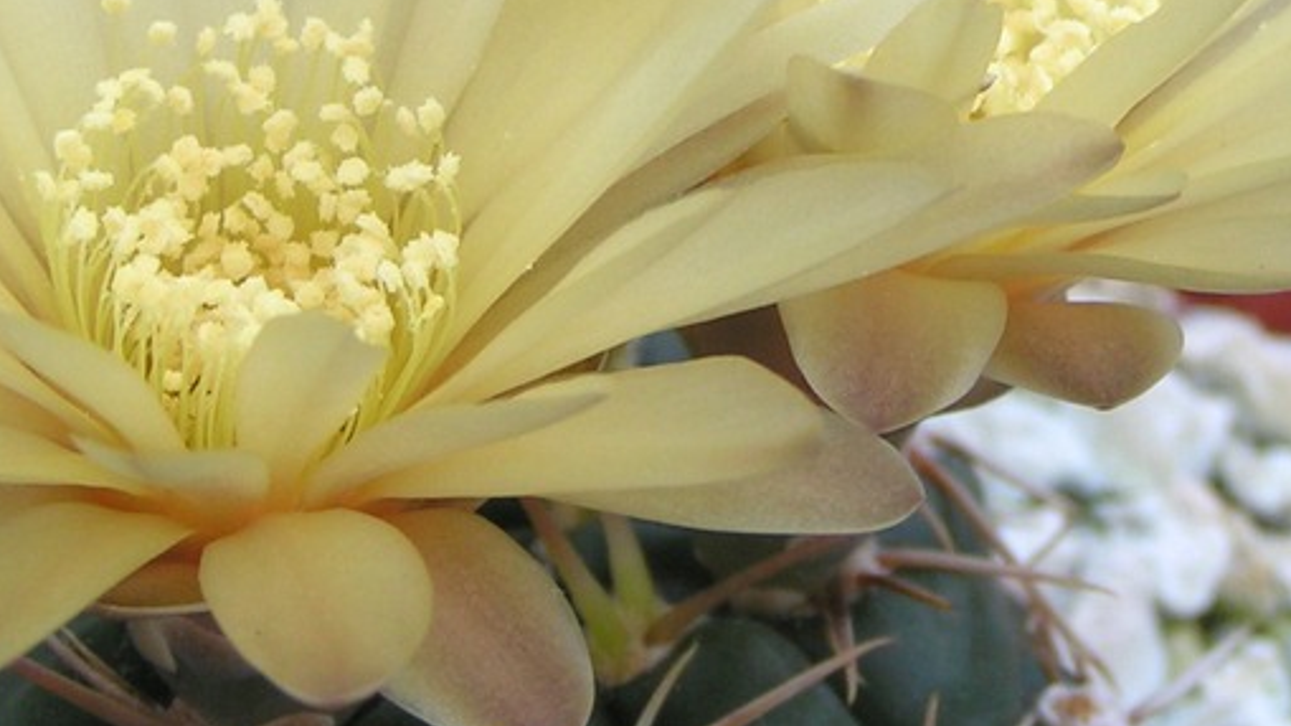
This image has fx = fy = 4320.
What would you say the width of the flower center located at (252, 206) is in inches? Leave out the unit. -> 0.5
